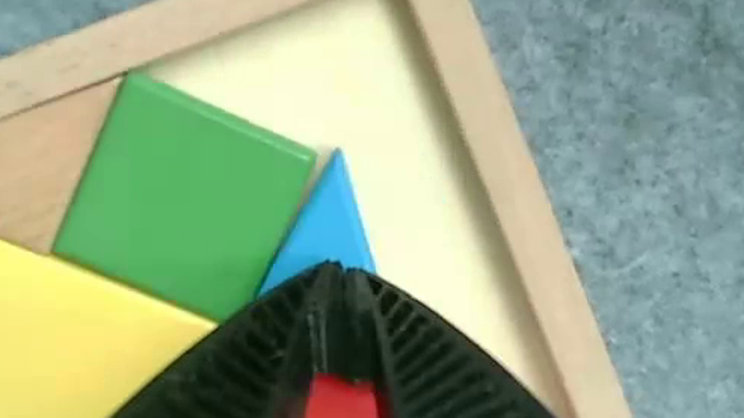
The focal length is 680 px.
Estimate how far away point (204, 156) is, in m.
0.118
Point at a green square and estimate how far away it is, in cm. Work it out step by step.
Position in the image: (186, 199)
Edge pixels: (90, 160), (279, 242)
Apparent size = √((279 - 90)² + (242 - 160)²) = 206 px
Actual size ≈ 3.5 cm
Depth = focal length · actual size / apparent size = 680 · 3.5 / 206 = 11.6 cm
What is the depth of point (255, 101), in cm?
12.3
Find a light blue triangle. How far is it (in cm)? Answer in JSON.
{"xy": [328, 230], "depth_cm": 12.0}
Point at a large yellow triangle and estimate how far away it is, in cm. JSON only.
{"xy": [46, 344], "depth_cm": 12.0}
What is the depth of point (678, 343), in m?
0.136
